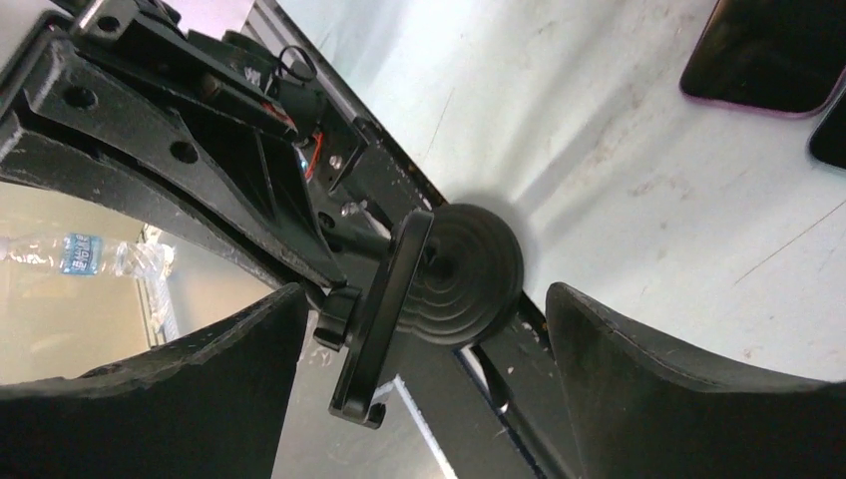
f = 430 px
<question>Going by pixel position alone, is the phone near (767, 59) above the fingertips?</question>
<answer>yes</answer>
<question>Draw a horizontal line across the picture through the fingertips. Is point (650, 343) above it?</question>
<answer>no</answer>
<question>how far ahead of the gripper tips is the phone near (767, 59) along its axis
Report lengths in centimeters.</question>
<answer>approx. 13.8 cm</answer>
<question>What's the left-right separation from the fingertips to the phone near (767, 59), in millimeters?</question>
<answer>183 mm to the right</answer>
